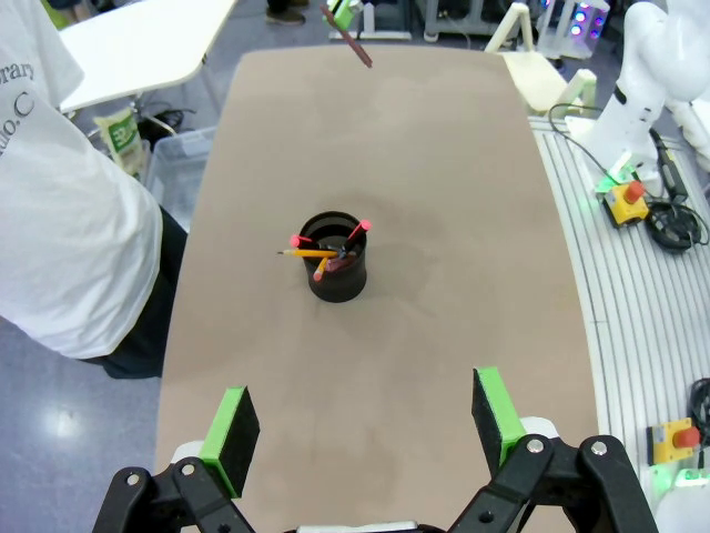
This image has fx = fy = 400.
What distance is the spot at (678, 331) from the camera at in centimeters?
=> 64.7
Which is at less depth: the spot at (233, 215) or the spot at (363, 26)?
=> spot at (233, 215)
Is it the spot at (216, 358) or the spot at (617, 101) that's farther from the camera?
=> spot at (617, 101)
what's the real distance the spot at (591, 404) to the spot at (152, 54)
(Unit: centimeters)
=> 121.0
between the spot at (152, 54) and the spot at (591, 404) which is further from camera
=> spot at (152, 54)
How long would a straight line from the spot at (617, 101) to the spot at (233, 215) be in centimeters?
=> 79.1
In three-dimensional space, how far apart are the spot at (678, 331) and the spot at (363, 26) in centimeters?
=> 250.4
